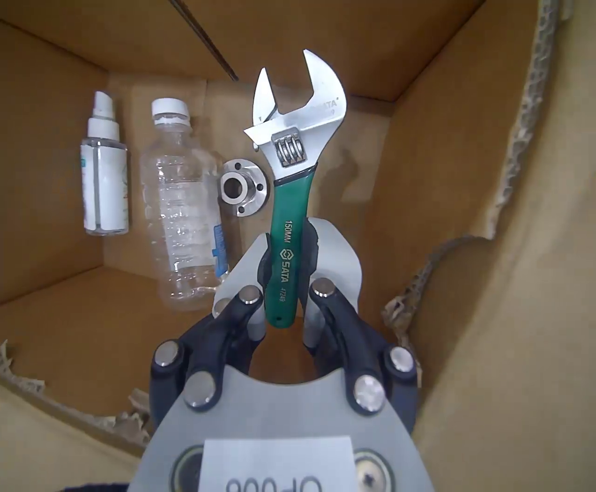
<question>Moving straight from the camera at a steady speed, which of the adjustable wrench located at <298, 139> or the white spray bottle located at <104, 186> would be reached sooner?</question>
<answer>the adjustable wrench</answer>
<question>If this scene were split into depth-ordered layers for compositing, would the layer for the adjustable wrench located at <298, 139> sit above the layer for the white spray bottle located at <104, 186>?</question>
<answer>yes</answer>
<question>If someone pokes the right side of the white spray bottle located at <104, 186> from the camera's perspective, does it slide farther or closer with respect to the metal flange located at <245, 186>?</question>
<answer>farther</answer>
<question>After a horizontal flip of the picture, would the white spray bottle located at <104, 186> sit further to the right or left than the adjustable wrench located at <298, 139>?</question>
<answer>right</answer>
